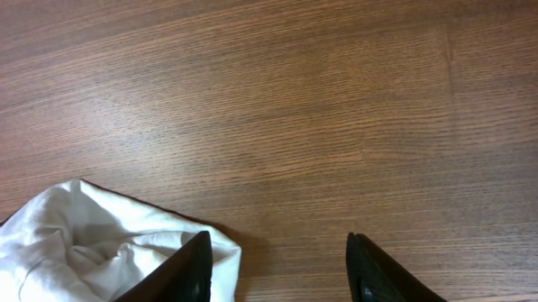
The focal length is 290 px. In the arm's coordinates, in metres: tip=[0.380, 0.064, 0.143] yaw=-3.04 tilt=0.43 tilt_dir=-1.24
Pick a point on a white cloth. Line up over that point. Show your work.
White cloth: pixel (86, 239)
Spot straight below the gripper: (304, 178)
Offset right in the image ≈ -0.202 m
Offset up in the image ≈ -0.062 m
Image right, in the arm's axes = (cos(yaw), sin(yaw)) = (cos(-3.04), sin(-3.04)) = (-0.995, -0.101)
Image up, in the arm's axes = (-sin(yaw), cos(yaw)) = (0.101, -0.995)
Move = offset right * image right + offset up * image up = -0.202 * (-0.995, -0.101) + (-0.062) * (0.101, -0.995) = (0.195, 0.082) m
Target = tip + move = (0.380, 0.064) + (0.195, 0.082) = (0.575, 0.146) m
Distance to move = sqrt(0.195^2 + 0.082^2) = 0.212 m
Lined up to begin with (within 0.02 m)? 0.212 >= 0.02, so no
